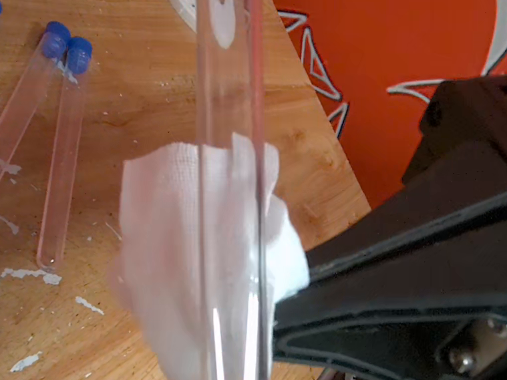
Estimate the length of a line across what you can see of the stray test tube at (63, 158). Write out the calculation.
Physical span ~ 15.4 cm
Edges: (47, 270), (82, 38)
Apparent span = sqrt((82 - 47)**2 + (270 - 38)**2) = 235 px
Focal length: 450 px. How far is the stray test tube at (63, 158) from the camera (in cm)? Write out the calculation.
Distance from the camera = focal length * physical span / apparent span = 450 * 15.4 / 235 = 29.5 cm
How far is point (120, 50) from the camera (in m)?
0.356
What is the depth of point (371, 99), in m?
0.659
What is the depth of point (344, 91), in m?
0.676
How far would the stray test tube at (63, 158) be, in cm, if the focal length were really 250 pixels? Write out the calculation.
Distance from the camera = focal length * physical span / apparent span = 250 * 15.4 / 235 = 16.4 cm
